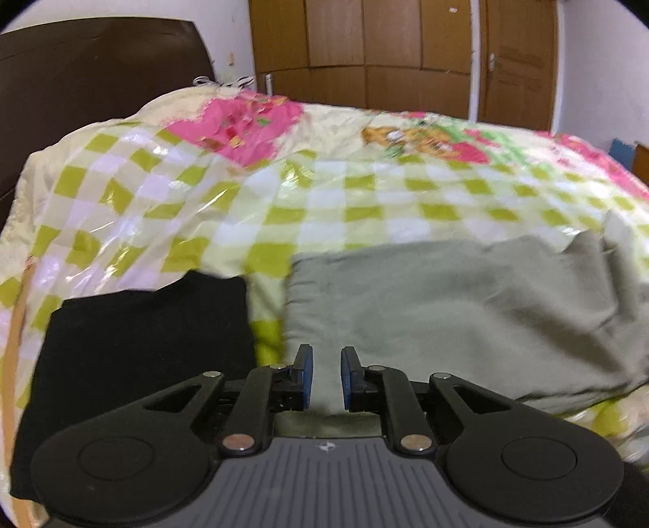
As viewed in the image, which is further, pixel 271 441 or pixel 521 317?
pixel 521 317

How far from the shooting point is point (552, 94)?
6.779 ft

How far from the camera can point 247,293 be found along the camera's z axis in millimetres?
303

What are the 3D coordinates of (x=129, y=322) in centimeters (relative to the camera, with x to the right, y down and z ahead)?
(-17.3, 3.6, 22.5)

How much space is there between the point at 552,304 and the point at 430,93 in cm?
236.9

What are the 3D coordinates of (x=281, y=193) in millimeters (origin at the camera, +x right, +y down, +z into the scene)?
(-71, -141, 472)

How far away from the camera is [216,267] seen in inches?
13.09

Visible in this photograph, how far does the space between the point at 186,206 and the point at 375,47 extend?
2.211 meters

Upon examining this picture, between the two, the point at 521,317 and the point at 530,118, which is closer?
the point at 521,317

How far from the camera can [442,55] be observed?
1733 mm

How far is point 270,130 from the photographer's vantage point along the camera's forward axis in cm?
79.5

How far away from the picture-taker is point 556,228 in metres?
0.382

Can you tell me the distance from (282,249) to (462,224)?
0.249 metres

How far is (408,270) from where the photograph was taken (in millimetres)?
309

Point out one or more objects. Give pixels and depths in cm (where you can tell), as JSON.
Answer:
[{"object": "folded black garment", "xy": [138, 357], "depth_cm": 20.2}, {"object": "dark headboard", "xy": [89, 69]}, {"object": "wooden wardrobe", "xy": [365, 52], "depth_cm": 180.9}]

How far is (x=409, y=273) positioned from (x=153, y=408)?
0.274 metres

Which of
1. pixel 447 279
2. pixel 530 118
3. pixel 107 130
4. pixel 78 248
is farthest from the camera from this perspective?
pixel 530 118

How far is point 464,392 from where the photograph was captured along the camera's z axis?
8.4 cm
